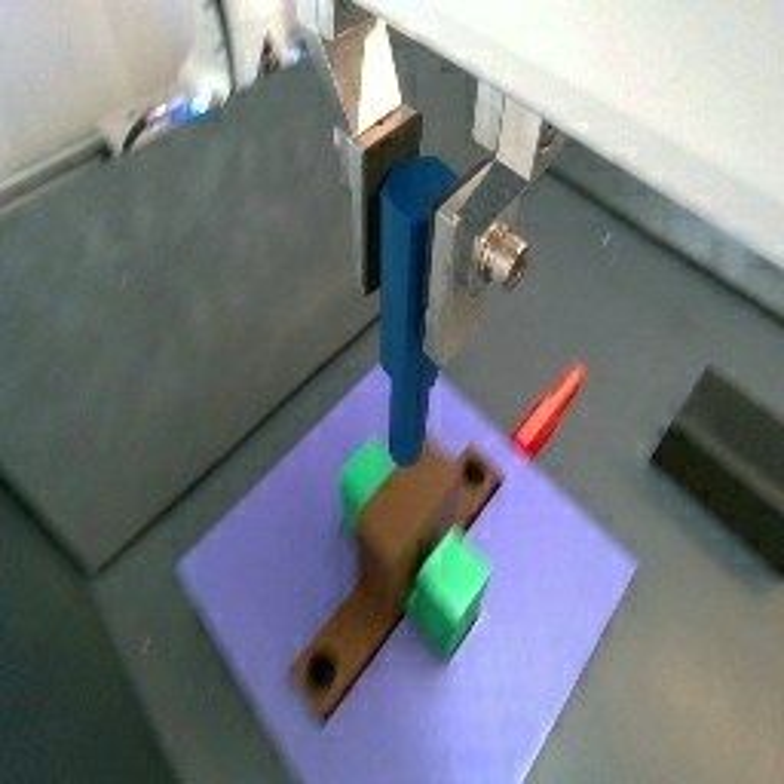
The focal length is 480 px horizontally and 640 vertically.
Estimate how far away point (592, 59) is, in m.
0.06
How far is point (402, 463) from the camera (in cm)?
21.7
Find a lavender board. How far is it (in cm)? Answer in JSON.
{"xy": [280, 565], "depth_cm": 33.6}
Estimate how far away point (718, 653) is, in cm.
35.9
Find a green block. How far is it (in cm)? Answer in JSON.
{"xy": [445, 601], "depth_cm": 27.0}
